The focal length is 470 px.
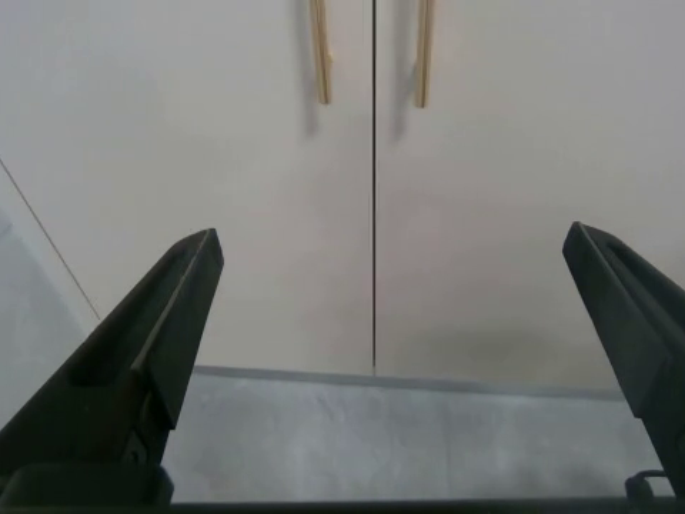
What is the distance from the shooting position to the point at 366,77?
373mm

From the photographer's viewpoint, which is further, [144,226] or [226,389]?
[226,389]

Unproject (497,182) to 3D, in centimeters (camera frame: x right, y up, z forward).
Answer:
(14.3, 7.0, 42.5)

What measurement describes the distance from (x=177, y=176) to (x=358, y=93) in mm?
200

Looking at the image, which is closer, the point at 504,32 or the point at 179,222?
the point at 504,32

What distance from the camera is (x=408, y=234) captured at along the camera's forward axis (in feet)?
1.566

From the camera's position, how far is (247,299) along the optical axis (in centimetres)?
57.2

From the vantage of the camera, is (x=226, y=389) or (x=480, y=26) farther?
(x=226, y=389)

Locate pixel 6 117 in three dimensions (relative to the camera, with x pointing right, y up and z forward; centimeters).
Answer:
(-31.4, 13.0, 43.6)

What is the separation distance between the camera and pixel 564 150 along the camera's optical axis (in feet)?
1.301

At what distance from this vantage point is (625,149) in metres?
0.390

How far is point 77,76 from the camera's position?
15.77 inches

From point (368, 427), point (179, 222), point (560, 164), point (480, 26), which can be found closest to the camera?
point (480, 26)

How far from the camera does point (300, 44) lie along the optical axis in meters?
0.361

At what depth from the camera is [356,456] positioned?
26.76 inches

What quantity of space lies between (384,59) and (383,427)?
54.6 centimetres

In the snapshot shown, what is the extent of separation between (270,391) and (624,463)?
550 mm

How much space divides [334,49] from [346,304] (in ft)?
0.977

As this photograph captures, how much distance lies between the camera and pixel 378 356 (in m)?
0.626

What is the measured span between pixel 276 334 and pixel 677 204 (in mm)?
476

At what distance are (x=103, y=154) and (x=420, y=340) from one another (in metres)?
0.416

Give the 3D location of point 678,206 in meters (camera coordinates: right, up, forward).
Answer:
(0.319, 0.048, 0.422)

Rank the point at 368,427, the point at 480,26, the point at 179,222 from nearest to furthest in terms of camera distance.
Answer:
the point at 480,26, the point at 179,222, the point at 368,427
